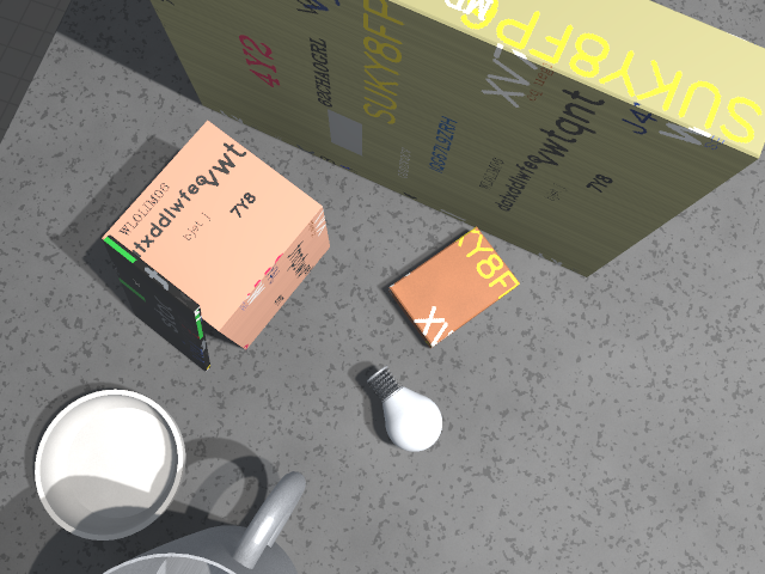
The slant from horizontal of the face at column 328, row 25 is 90°.
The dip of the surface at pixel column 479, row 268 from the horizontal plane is 0°.
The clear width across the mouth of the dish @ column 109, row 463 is 6.6 centimetres.
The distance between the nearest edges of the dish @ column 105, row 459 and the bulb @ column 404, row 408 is 9.5 centimetres.
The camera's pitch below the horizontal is 78°.
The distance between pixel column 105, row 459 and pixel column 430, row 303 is 18.4 centimetres.
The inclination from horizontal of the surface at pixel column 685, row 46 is 0°.
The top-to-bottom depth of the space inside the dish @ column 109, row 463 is 1.6 centimetres.
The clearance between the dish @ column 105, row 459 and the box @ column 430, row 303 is 12.8 centimetres.
